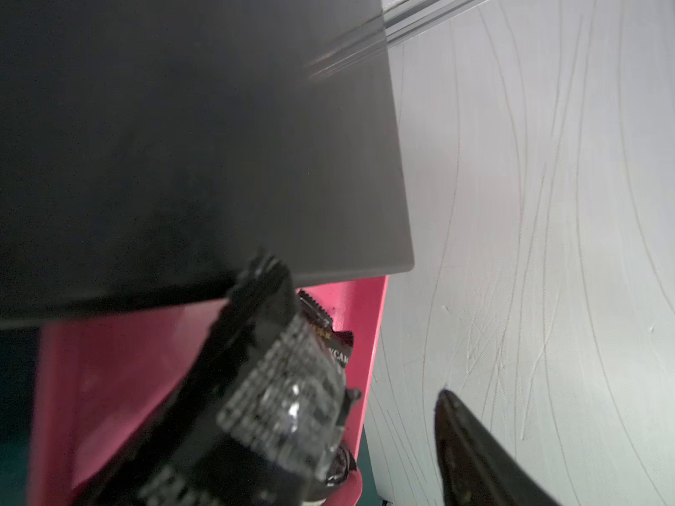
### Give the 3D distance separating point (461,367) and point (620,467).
8 in

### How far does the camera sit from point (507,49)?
14 in

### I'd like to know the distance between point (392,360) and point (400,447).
6 in

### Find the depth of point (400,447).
19 in

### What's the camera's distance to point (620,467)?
14 in

